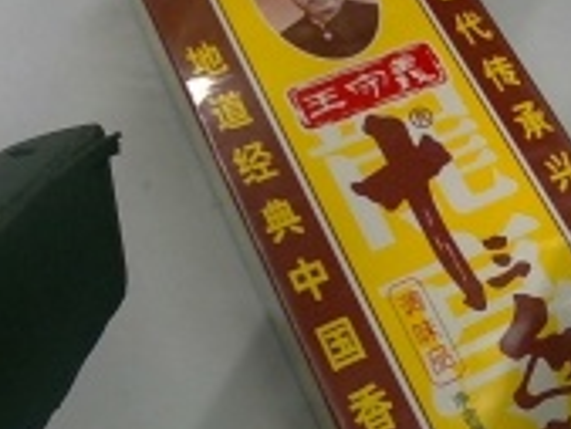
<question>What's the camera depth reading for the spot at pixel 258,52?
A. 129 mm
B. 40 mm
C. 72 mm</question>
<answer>A. 129 mm</answer>
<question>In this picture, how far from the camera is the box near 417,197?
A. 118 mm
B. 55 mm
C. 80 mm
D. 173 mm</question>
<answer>A. 118 mm</answer>
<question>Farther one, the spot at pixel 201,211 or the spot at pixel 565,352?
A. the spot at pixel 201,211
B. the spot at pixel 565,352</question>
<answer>A. the spot at pixel 201,211</answer>
